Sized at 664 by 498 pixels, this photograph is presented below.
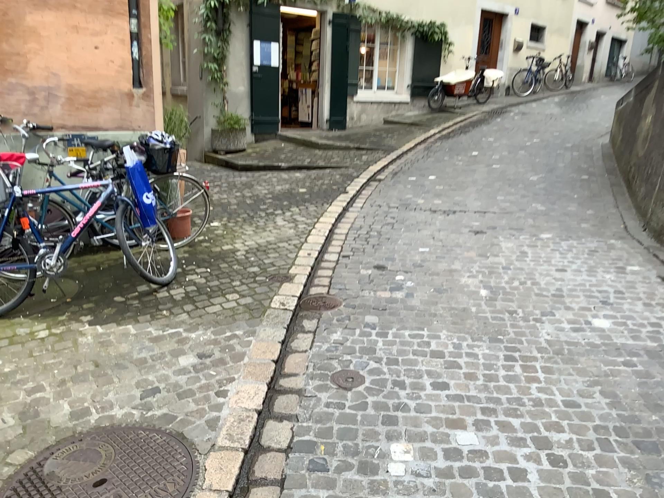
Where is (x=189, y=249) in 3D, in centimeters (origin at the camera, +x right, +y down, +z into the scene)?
(-119, 0, 478)

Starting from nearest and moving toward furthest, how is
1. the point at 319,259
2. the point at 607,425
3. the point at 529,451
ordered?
the point at 529,451, the point at 607,425, the point at 319,259

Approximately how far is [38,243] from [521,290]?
3344mm

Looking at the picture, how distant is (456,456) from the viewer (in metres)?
2.28

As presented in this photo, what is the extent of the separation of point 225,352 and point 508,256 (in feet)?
8.87

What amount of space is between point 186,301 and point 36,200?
1197 mm

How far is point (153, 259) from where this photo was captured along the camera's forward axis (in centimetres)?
450

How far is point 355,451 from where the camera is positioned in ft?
7.59

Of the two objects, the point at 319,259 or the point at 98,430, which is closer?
the point at 98,430

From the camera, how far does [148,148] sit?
4.22 m

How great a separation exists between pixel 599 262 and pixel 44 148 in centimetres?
447

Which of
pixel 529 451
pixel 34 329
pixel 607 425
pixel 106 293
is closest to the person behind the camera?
pixel 529 451

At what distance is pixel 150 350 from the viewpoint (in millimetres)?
3090

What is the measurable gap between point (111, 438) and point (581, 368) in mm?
2356

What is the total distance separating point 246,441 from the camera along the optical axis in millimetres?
2334

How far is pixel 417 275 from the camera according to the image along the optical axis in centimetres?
428

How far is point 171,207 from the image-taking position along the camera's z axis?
466 centimetres

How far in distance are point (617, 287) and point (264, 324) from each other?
258 cm

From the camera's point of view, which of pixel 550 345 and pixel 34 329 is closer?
pixel 550 345

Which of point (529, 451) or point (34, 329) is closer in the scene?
point (529, 451)

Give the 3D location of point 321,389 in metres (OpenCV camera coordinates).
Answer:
(-0.02, 0.70, 2.77)

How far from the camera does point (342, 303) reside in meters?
3.79

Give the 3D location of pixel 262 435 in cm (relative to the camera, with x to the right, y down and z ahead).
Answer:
(-28, 82, 242)
